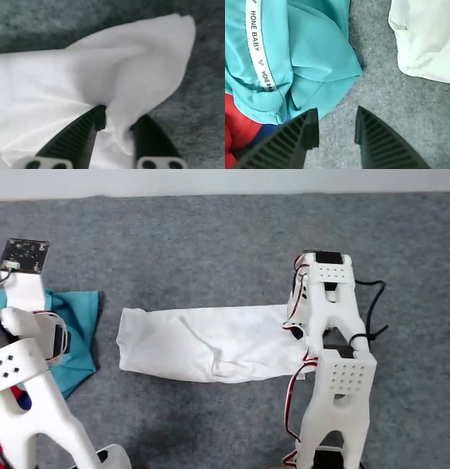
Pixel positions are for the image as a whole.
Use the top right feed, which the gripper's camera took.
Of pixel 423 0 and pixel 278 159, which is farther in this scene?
pixel 423 0

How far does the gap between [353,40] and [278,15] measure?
4.05 inches

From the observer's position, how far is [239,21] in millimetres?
165

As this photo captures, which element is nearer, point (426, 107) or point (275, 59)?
point (275, 59)

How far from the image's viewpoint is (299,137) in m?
0.108

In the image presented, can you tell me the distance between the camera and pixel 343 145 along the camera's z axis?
0.892 ft

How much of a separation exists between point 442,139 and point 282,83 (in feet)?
0.554

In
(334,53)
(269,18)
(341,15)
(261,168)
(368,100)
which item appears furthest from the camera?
(368,100)

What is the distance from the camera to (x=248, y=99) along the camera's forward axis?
0.195 metres

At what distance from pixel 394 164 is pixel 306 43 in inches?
4.99

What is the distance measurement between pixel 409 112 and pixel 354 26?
10.4cm

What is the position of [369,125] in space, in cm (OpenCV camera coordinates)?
(1.5, 1.9, 11.5)

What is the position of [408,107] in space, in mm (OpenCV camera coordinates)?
(72, 24, 258)

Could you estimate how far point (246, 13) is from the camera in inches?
6.60

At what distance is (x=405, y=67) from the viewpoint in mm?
248

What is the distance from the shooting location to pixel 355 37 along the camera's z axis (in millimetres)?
256

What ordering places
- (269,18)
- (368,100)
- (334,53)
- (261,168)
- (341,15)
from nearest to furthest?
(261,168), (269,18), (334,53), (341,15), (368,100)

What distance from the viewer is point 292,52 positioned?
19.0 cm

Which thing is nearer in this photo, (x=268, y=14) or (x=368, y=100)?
(x=268, y=14)

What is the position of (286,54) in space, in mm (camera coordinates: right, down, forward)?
(-38, -22, 183)

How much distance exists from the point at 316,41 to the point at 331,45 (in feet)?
0.051

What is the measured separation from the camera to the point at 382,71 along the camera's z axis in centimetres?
25.7

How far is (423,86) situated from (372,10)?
0.091 m
